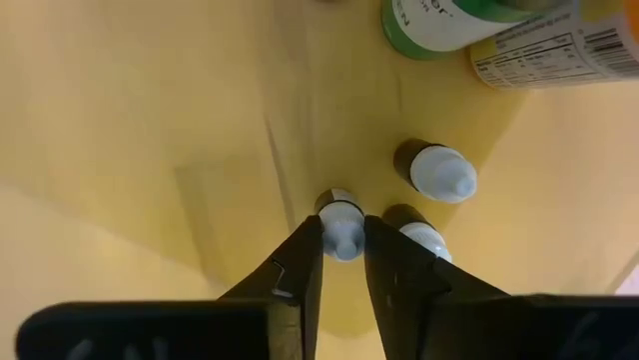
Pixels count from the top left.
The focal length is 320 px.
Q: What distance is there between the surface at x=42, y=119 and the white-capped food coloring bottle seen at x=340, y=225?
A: Around 5.2 inches, point to point.
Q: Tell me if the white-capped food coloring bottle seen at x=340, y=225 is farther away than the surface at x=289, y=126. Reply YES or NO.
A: NO.
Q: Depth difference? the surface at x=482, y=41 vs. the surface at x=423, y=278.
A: Depth difference is 1.8 inches.
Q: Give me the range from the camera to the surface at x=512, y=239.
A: I'd estimate 5.8 inches.
